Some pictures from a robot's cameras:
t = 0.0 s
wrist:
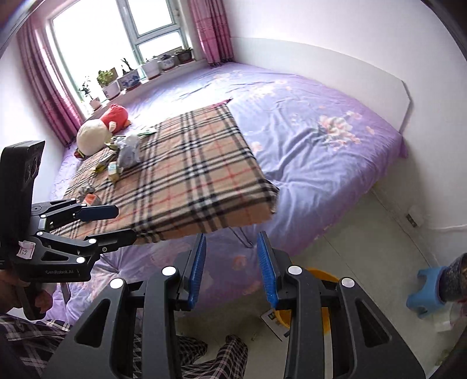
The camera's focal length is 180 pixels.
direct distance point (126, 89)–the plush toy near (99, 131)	825 mm
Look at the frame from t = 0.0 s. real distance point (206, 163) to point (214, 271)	295 mm
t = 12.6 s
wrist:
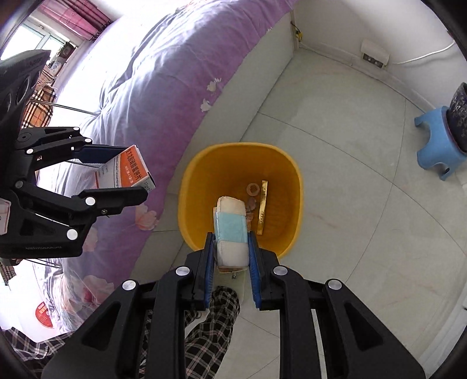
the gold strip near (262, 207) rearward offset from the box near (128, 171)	357 mm
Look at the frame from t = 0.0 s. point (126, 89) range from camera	1440 mm
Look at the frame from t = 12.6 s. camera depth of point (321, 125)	630 mm
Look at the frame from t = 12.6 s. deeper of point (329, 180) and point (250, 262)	point (329, 180)
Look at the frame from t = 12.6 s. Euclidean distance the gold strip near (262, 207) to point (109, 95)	528 mm
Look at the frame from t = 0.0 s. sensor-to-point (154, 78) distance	1492 mm
